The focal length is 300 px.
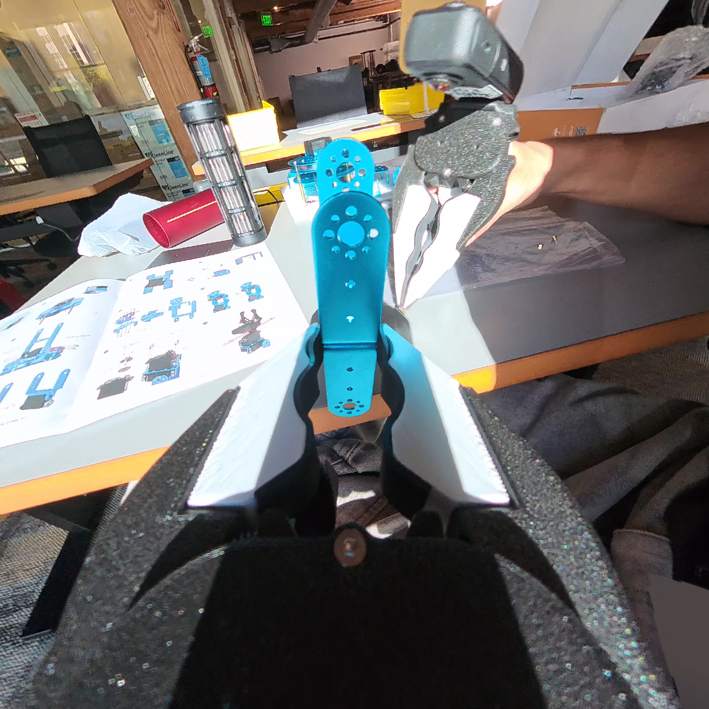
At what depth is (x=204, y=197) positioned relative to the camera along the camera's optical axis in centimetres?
54.5

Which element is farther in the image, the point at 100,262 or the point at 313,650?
the point at 100,262

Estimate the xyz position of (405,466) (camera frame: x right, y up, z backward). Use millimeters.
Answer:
(12, -26, -70)

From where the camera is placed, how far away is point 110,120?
3.224 metres

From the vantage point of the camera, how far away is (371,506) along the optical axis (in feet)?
0.825

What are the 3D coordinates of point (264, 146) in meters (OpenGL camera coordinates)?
(-0.411, 0.955, -1.365)

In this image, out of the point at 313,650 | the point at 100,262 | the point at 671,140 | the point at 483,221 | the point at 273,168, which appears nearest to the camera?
the point at 313,650

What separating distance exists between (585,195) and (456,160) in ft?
0.560

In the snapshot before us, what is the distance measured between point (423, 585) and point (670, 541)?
11.53 inches

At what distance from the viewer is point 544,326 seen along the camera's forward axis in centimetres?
24.7

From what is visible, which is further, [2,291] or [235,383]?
[2,291]

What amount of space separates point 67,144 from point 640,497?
9.827 feet

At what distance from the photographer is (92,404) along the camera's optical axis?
248 millimetres

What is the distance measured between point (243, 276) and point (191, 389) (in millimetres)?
198

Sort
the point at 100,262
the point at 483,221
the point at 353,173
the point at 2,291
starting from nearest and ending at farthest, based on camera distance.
the point at 353,173, the point at 483,221, the point at 100,262, the point at 2,291

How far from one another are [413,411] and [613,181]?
14.18 inches

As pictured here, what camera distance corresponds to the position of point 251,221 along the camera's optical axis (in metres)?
0.464

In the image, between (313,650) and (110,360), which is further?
(110,360)

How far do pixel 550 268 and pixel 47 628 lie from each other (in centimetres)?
133.5

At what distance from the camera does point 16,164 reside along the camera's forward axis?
127.74 inches

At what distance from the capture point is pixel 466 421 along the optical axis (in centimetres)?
8.2

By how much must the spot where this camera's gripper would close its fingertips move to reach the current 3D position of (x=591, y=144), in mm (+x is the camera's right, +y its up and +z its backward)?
(222, 182, -126)

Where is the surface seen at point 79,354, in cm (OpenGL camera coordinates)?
(-27.7, 0.0, -30.0)

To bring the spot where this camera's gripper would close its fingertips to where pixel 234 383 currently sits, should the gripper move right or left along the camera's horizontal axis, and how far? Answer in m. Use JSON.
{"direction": "left", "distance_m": 0.101}

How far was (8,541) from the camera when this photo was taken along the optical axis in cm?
95.9

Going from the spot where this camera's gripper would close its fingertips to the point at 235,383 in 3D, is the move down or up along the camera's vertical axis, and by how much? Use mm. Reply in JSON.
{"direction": "down", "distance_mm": 39}

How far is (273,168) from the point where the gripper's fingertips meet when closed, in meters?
1.576
